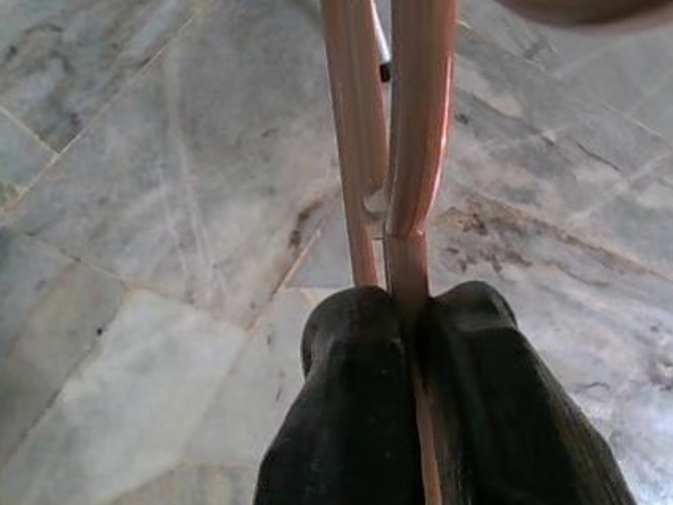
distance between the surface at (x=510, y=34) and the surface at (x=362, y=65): 45.1 inches.
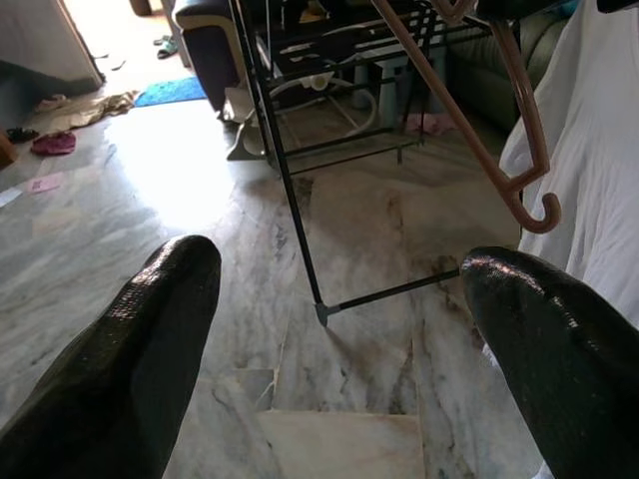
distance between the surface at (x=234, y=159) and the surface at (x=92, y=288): 26.0 inches.
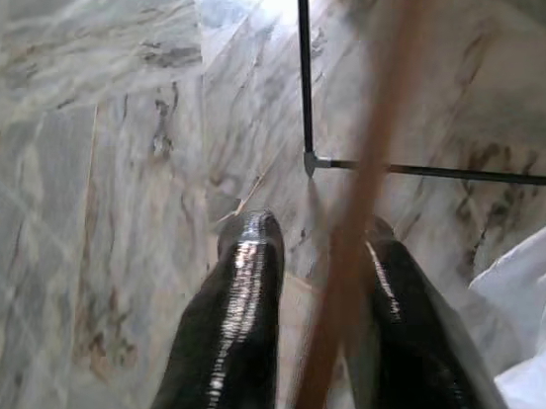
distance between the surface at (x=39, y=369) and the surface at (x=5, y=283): 8.9 inches.
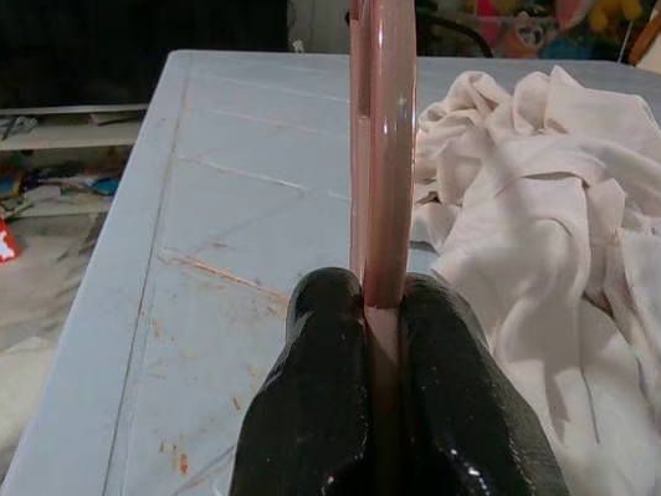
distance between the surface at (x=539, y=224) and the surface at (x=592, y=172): 2.8 inches.
